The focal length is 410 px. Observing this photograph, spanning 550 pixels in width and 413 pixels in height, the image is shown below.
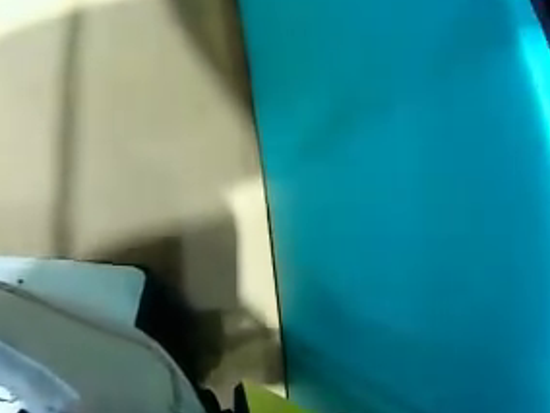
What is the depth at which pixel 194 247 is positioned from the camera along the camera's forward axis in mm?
165

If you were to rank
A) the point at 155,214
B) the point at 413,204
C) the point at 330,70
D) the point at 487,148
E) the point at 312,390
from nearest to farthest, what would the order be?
the point at 487,148
the point at 413,204
the point at 330,70
the point at 312,390
the point at 155,214

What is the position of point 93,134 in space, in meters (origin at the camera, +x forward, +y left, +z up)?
(0.158, 0.075, 0.031)

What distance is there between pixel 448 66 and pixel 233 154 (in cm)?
11.9

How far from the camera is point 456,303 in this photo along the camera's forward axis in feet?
0.236

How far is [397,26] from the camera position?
80 millimetres

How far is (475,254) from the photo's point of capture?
0.067m

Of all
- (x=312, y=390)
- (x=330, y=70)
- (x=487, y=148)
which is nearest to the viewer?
(x=487, y=148)

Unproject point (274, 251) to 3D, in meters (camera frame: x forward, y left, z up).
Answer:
(0.172, 0.000, -0.019)

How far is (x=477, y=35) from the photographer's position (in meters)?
0.059

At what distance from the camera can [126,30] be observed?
169 mm

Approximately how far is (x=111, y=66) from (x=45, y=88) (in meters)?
0.031

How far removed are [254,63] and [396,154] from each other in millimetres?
106

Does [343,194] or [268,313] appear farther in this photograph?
[268,313]

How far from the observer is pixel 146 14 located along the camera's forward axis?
173 mm

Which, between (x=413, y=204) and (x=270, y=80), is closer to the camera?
(x=413, y=204)

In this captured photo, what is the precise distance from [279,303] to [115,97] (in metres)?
0.113

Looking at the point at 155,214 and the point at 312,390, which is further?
the point at 155,214

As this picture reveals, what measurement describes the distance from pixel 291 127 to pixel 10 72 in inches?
5.01

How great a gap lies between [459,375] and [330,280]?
0.059 meters

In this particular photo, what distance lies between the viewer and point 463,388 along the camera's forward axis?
0.224ft

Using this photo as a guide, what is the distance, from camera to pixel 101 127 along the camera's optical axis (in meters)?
0.160

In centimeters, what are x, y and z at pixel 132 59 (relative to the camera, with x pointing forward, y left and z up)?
(16.8, 6.2, 6.7)
